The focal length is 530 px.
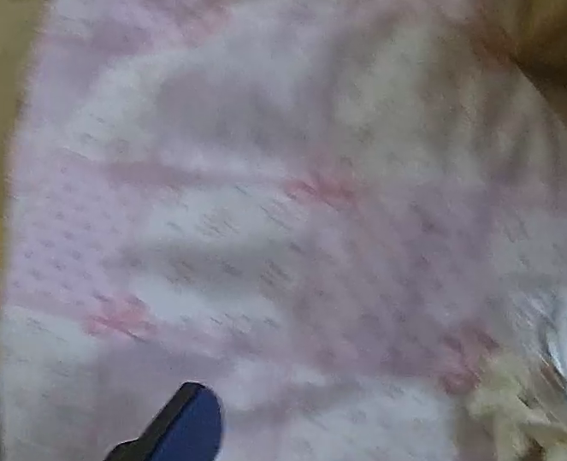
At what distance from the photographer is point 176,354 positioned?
6.99 inches

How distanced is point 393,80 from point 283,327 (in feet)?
0.319

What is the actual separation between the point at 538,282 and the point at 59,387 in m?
0.167

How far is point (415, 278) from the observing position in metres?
0.173

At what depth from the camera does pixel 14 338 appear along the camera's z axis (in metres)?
0.161

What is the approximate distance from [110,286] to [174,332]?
1.12 inches

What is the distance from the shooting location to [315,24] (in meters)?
0.196

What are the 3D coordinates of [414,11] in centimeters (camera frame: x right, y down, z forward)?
(4.8, -8.7, 19.0)

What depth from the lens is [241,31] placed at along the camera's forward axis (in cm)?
20.2

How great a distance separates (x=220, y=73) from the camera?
0.655ft

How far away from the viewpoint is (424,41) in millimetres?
187

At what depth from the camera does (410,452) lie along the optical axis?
0.521 feet

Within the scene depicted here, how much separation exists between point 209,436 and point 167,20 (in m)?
0.192

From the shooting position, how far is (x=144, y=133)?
203mm

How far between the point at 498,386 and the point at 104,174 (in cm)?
16.4

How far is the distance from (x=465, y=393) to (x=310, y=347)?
0.180 ft

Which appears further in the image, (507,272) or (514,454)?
(507,272)

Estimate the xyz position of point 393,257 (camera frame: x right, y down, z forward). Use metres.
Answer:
(0.037, 0.009, 0.175)

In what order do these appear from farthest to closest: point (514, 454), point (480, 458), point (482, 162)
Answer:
point (482, 162) > point (480, 458) > point (514, 454)

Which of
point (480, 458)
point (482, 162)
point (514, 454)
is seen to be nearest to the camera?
point (514, 454)

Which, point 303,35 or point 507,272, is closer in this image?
point 507,272

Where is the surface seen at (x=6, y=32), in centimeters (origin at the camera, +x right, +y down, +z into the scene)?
(-57.5, -37.2, 89.0)
